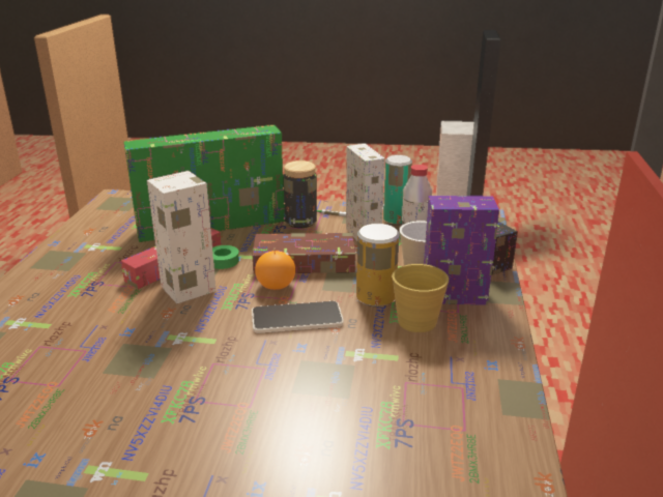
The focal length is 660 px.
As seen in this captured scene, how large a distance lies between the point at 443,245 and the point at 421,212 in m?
0.22

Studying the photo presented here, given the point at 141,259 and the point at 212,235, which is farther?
the point at 212,235

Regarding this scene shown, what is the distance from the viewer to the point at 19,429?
2.694 ft

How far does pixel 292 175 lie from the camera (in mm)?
1300

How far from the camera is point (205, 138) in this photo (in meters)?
1.27

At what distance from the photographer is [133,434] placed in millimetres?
816

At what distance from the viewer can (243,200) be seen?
132.9 cm

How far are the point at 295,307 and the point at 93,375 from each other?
326mm

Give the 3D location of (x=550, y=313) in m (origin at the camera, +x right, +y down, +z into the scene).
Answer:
(0.827, 0.245, 2.561)

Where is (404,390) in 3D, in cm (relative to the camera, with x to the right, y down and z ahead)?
(9.8, 19.1, 89.7)

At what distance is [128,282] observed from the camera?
3.754ft

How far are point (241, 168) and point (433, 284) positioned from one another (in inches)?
18.55

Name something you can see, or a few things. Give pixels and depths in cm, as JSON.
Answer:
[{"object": "jar", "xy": [299, 194], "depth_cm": 131.2}, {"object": "box", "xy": [182, 235], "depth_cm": 104.7}, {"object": "phone", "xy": [296, 317], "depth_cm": 104.1}]

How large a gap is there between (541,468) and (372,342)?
30.5 cm

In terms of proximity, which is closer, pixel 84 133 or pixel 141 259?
pixel 141 259

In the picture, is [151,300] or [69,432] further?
[151,300]

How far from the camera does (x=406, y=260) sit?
3.809 ft

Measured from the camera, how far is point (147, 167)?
1.23 metres
